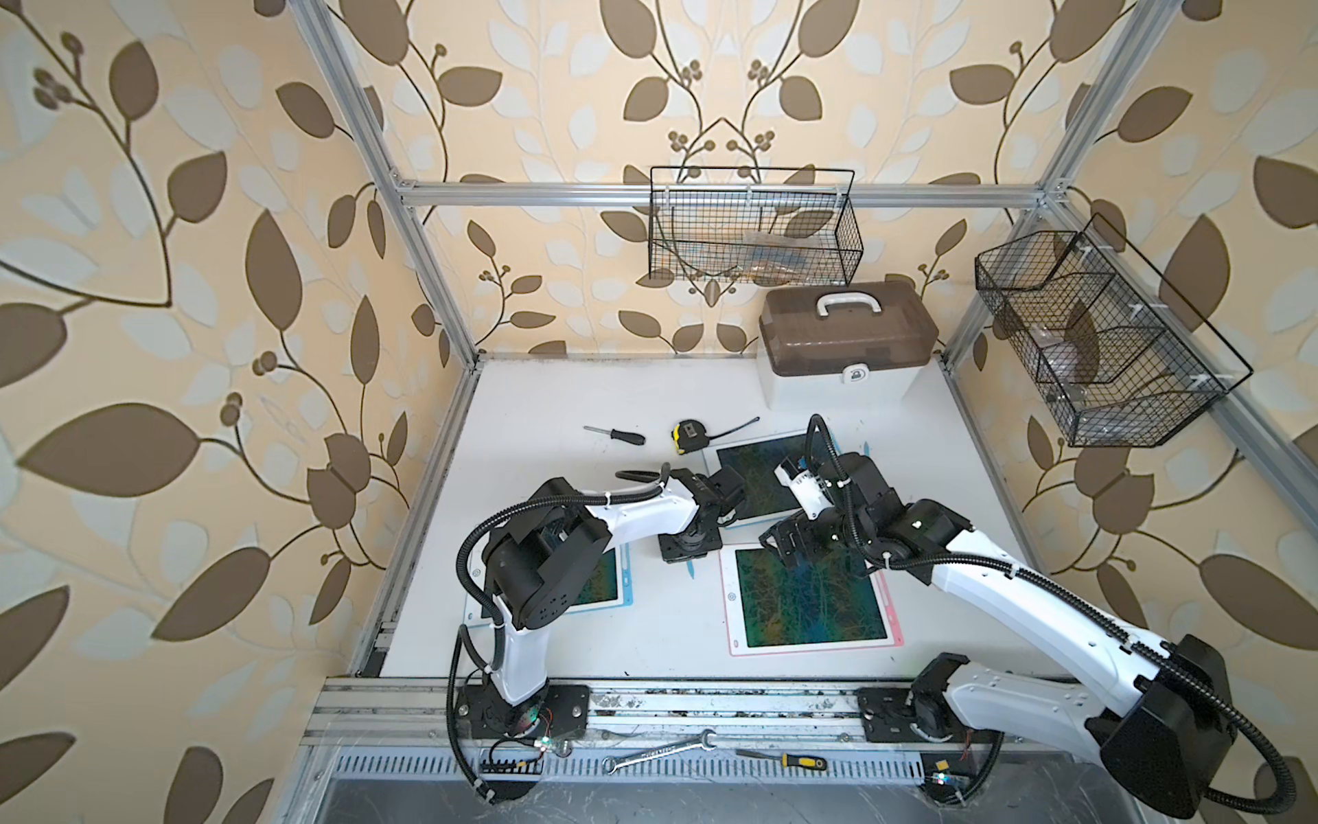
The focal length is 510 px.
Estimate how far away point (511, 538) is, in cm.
51.9
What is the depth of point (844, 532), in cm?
65.2
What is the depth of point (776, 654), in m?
0.823
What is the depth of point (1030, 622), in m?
0.469
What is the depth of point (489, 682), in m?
0.652
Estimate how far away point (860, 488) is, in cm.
59.6
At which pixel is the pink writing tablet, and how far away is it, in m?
(825, 601), 0.865 m
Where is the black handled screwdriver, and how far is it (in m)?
(637, 439), 1.061 m
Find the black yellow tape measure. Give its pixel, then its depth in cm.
(689, 435), 104.8 cm
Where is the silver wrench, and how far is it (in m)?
(611, 763), 0.721 m
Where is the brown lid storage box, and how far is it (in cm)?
(821, 353), 109.2 cm
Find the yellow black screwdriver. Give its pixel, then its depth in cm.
(802, 760), 71.5 cm
